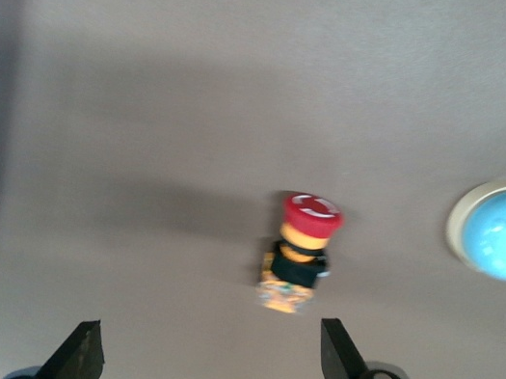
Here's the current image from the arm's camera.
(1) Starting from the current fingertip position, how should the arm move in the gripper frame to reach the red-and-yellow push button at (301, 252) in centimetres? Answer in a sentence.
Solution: In gripper coordinates, the offset from the fingertips to the red-and-yellow push button at (301, 252) is 5.3 centimetres to the right, 1.2 centimetres up and 7.5 centimetres forward.
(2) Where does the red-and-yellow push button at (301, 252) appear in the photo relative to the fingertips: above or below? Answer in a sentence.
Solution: In the photo, the red-and-yellow push button at (301, 252) is above the fingertips.
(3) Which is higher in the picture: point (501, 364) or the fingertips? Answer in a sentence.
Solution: In the picture, the fingertips appear higher than point (501, 364).
